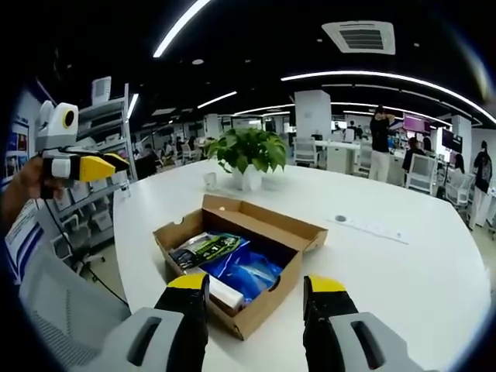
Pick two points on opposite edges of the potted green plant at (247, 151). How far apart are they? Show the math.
Real size ≈ 22.9 cm
Edges: (230, 129), (263, 171)
Size in the image = √((263 - 230)² + (171 - 129)²) = 53 px
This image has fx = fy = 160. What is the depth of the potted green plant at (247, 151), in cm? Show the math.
Depth = focal length × real size / size in the image = 160 × 22.9 / 53 = 69.1 cm
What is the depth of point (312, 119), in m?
4.76
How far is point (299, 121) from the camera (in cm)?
495.6
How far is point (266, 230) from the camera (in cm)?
39.9
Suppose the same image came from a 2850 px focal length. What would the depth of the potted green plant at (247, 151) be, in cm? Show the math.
Depth = focal length × real size / size in the image = 2850 × 22.9 / 53 = 1231.4 cm
